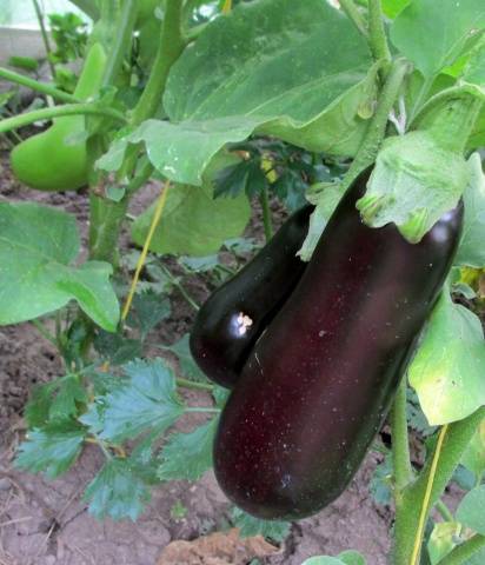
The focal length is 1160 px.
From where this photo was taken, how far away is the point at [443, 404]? 58.0 centimetres
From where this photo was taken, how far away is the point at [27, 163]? 90.6 centimetres
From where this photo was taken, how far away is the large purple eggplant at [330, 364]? 57.8 centimetres
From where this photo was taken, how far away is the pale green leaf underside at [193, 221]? 93.7 centimetres
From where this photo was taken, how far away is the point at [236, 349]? 68.8 centimetres
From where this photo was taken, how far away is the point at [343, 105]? 61.3 centimetres
